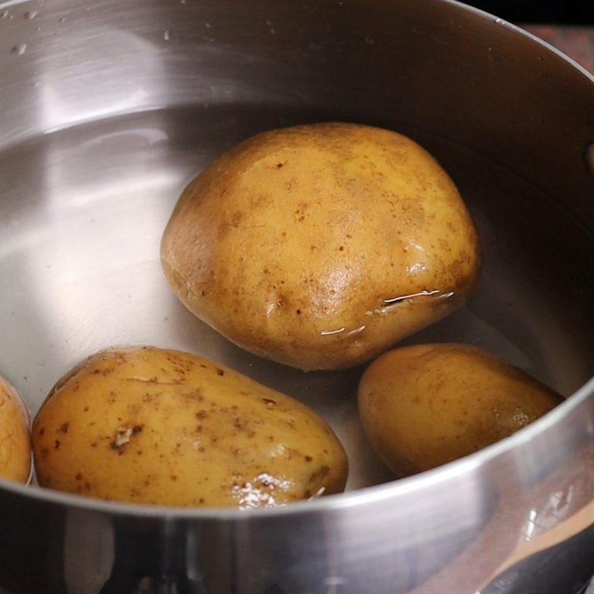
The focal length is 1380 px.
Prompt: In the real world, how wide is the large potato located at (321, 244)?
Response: Looks like 7.7 cm.

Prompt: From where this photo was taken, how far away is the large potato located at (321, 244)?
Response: Its depth is about 42.6 cm.

